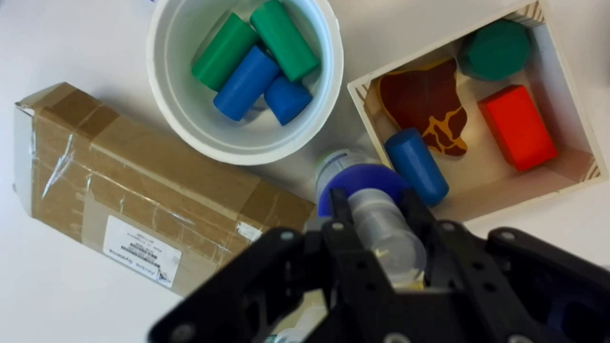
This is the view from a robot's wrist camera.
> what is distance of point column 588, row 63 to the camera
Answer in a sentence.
Relative to the camera, point column 588, row 63 sits at a depth of 27 centimetres.
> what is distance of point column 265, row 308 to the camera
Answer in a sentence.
Relative to the camera, point column 265, row 308 sits at a depth of 11 centimetres.
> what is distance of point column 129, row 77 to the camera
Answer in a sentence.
Relative to the camera, point column 129, row 77 sits at a depth of 35 centimetres.
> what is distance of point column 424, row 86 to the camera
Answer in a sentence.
Relative to the camera, point column 424, row 86 sits at a depth of 29 centimetres.
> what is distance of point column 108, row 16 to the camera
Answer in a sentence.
Relative to the camera, point column 108, row 16 sits at a depth of 34 centimetres.
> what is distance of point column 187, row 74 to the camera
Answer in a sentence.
Relative to the camera, point column 187, row 74 sits at a depth of 30 centimetres.
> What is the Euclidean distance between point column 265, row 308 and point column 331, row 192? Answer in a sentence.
Taking depth into account, point column 265, row 308 and point column 331, row 192 are 7 centimetres apart.
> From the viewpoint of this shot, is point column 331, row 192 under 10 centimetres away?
no
